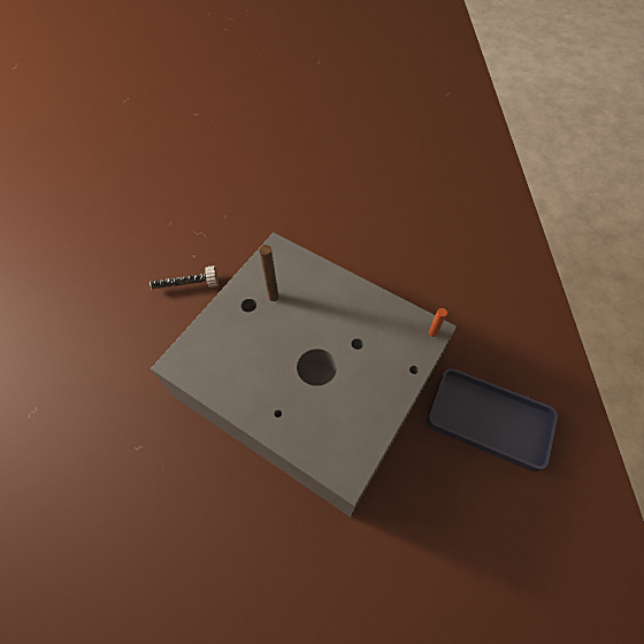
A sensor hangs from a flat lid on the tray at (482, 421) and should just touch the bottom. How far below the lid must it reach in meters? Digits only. 0.008
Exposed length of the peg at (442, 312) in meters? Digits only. 0.029
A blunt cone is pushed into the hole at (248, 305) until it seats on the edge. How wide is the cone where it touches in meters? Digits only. 0.012
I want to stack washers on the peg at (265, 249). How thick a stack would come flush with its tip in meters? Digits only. 0.057
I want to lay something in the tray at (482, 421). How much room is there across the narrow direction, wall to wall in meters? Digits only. 0.047
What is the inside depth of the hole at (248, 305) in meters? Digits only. 0.013
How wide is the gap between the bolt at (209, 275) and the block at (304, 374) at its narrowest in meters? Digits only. 0.033
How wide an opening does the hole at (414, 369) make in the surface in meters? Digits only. 0.006
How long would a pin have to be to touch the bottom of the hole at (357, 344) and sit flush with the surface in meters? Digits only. 0.011
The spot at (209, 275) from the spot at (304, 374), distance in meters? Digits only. 0.134
